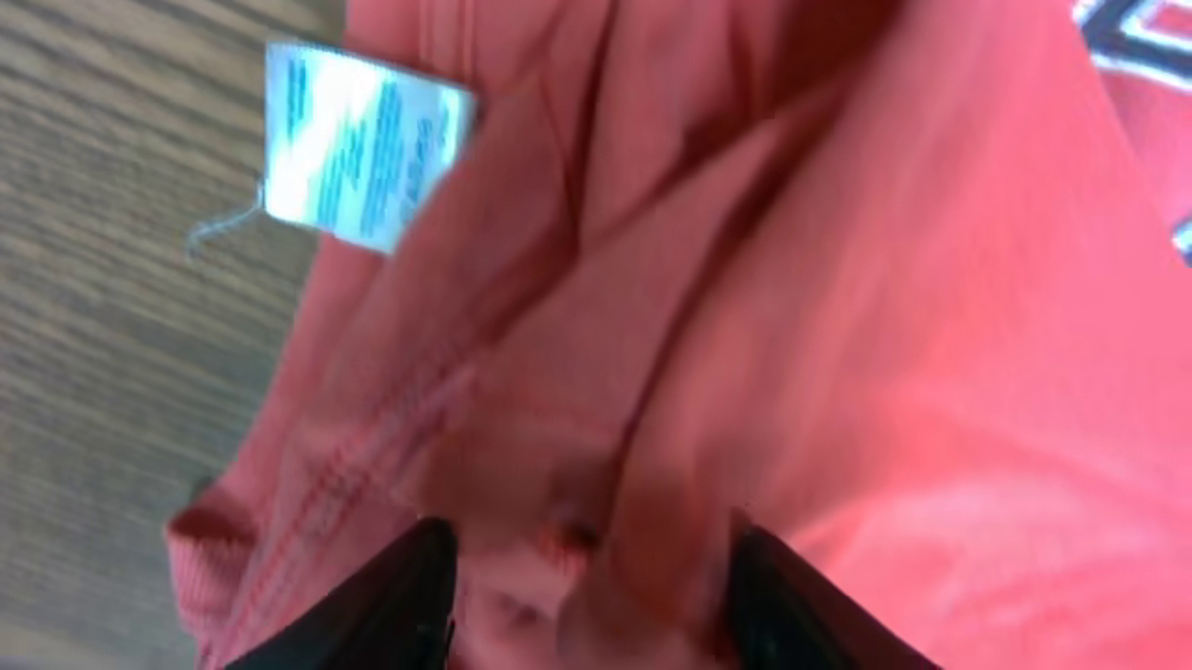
[request] How far into the scene is the small white tag, counting from the camera (inches)? Tell me briefly.
[reply] Along the camera's viewing axis, the small white tag is 4.4 inches out.
[request] Can you estimate how wide the small white tag actually is (inches)? Tell me briefly.
[reply] Measured across, the small white tag comes to 1.3 inches.
